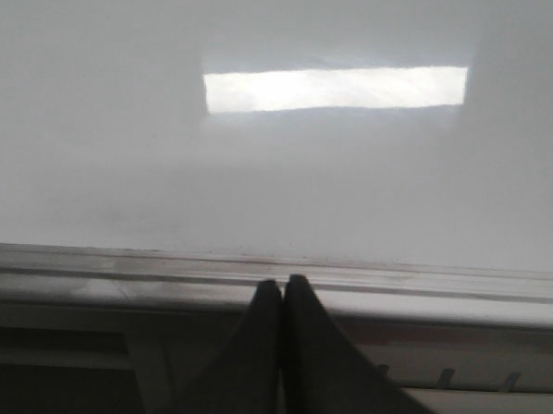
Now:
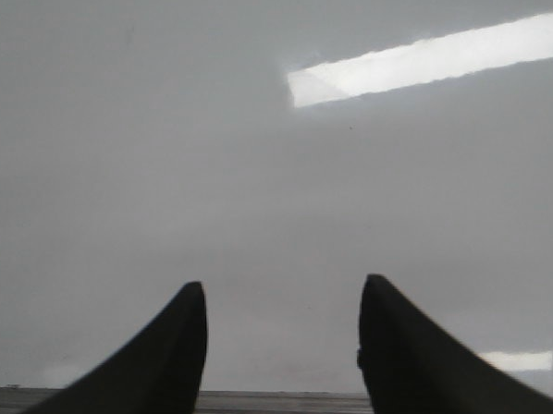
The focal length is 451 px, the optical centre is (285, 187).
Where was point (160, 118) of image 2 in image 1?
out of view
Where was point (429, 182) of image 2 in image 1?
[344, 2]
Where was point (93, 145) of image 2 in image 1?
out of view
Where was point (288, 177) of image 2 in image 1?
out of view
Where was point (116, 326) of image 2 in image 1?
out of view
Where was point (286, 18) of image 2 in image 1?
out of view
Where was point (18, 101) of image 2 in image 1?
out of view
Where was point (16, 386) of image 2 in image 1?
out of view
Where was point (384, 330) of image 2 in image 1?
on the gripper
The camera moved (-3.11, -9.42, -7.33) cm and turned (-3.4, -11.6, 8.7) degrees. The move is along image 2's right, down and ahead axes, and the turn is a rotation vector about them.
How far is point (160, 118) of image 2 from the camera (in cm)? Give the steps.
In image 1: out of view, so can't triangulate
Estimated depth ≈ 30.0 cm
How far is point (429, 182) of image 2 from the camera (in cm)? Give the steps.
In image 1: (344, 2)
Lens distortion: small
With the camera's turn undone = (344, 2) rotated by (3.4, 11.6, -8.7) degrees = (410, -53)
Shift in y = -53 − 182 = -235 px
Pixels from centre = -53 − 187 = -240 px
Depth = (focal length × move down − pixels from centre × move ahead) / shift = (451 × (-9.42) − (-240) × (-7.33)) / (-235) = (-4248.42 − 1759.2) / (-235) = -6007.62 / (-235) = 25.6 cm
